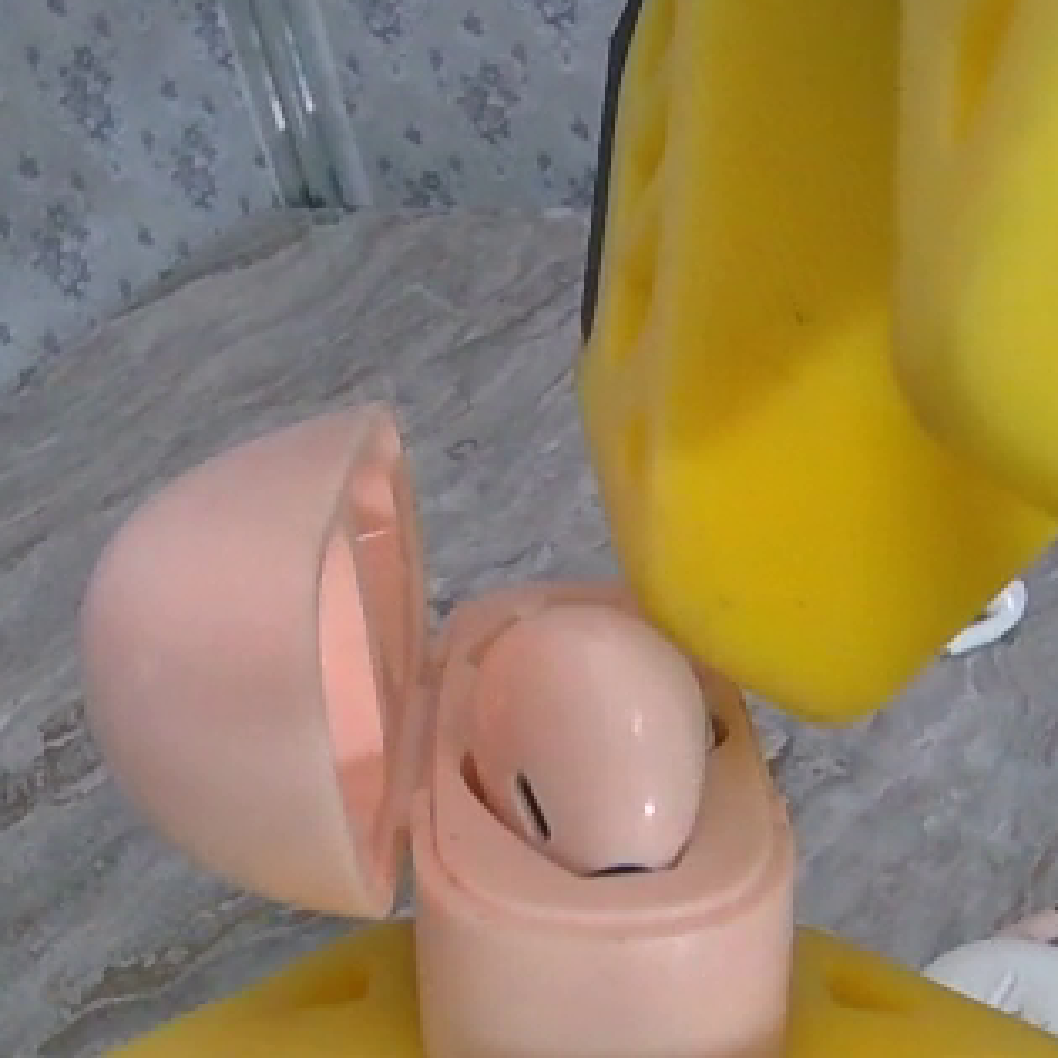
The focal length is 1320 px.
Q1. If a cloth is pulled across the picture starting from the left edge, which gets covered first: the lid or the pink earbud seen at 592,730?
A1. the lid

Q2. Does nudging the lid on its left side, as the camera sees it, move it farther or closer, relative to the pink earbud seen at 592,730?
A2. closer

